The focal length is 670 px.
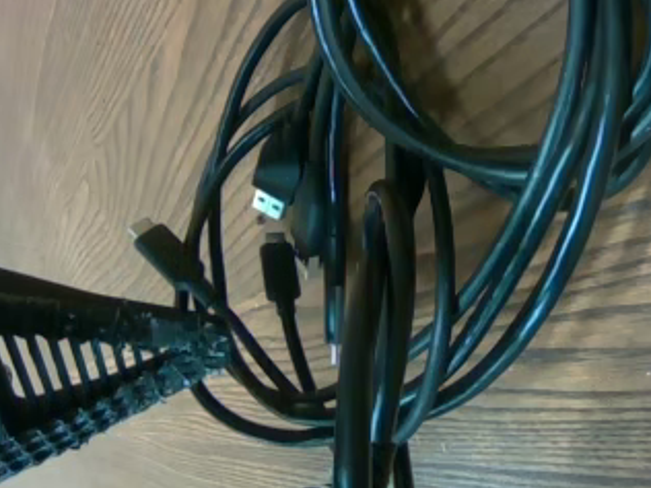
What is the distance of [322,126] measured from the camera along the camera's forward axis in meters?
0.200

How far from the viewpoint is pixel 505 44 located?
15.0cm

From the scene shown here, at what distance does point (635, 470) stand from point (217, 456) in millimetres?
296

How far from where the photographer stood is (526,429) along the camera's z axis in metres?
0.176

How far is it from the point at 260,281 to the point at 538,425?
0.145 meters

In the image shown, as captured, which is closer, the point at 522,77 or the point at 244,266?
the point at 522,77

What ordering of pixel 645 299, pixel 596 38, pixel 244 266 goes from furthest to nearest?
pixel 244 266 > pixel 645 299 > pixel 596 38

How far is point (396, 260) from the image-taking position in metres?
0.127

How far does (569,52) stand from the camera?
114 mm

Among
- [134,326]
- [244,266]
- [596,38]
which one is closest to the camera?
[596,38]

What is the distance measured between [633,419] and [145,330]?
119 mm

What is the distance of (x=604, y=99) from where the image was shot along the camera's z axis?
0.363 feet

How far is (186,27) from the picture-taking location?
0.917ft

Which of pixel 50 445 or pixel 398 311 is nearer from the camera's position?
pixel 398 311

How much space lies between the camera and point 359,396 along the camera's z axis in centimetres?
9.8

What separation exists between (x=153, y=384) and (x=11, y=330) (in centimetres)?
3.8

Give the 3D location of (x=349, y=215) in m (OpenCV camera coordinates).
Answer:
(0.008, -0.009, 0.217)

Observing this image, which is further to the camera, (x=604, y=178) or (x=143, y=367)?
(x=143, y=367)

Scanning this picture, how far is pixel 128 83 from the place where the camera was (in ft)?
1.160

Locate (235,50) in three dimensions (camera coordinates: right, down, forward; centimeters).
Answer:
(-3.2, -7.1, 25.2)

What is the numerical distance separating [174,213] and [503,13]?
23.4 cm

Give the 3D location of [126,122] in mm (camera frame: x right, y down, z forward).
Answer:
(-106, -65, 369)

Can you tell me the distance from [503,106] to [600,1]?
43mm
